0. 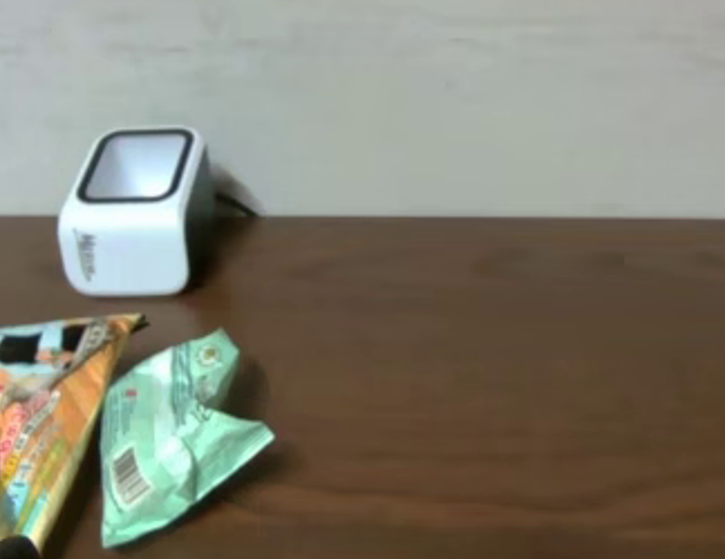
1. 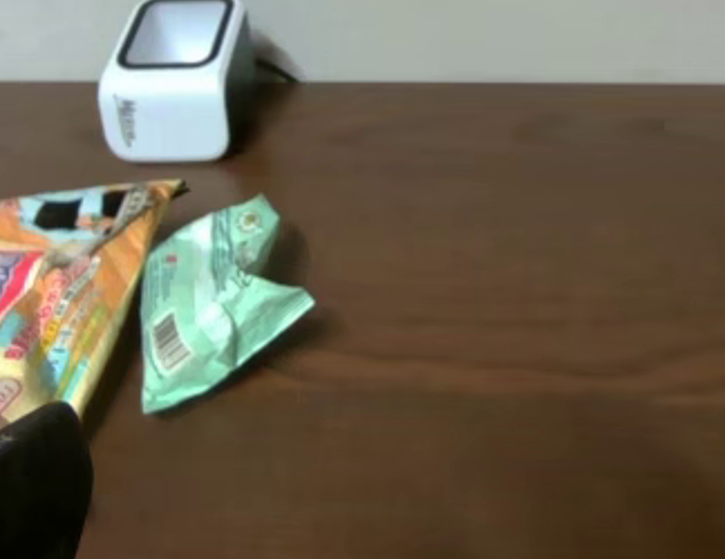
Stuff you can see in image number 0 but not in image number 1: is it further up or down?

up

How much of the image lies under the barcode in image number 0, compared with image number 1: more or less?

less

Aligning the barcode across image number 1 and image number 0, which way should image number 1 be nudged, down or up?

down

